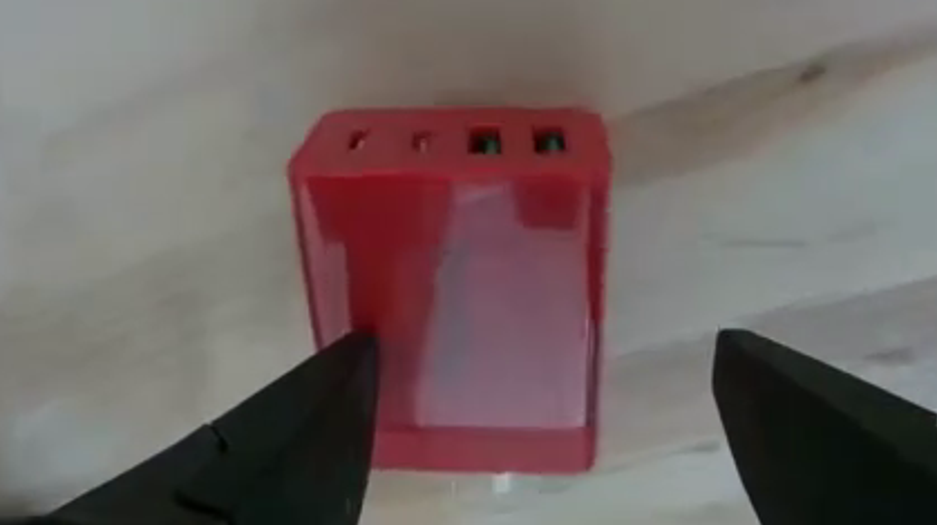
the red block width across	4.4 centimeters.
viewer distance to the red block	10.6 centimeters.
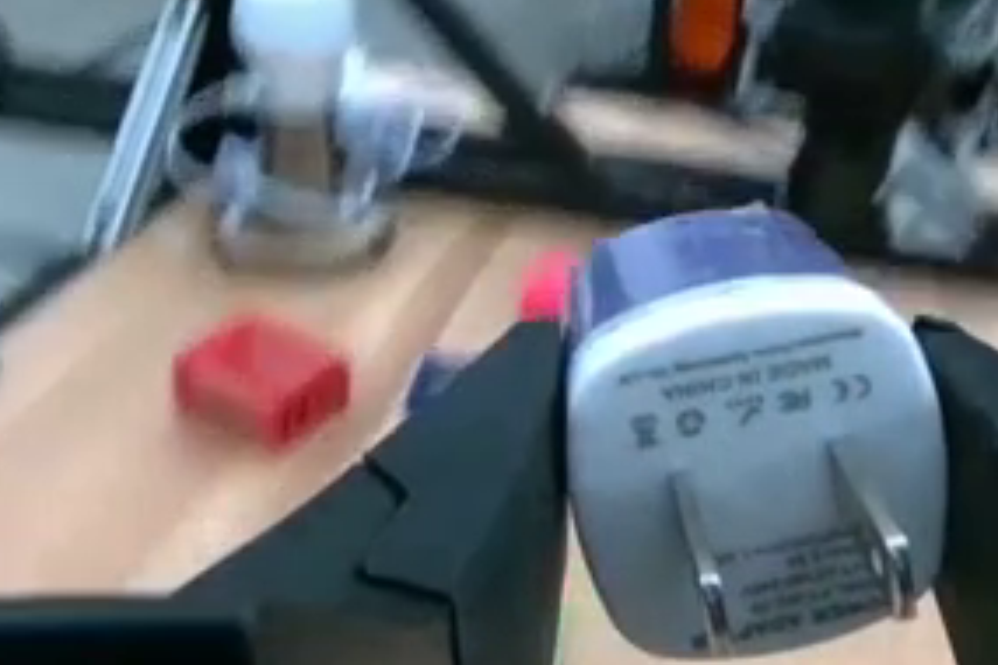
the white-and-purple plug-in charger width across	2.9 centimeters.
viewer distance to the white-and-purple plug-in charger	8.7 centimeters.
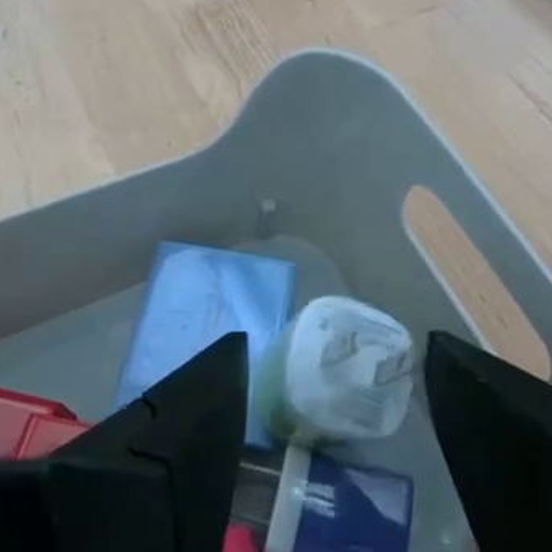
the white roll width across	2.9 centimeters.
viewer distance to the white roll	11.0 centimeters.
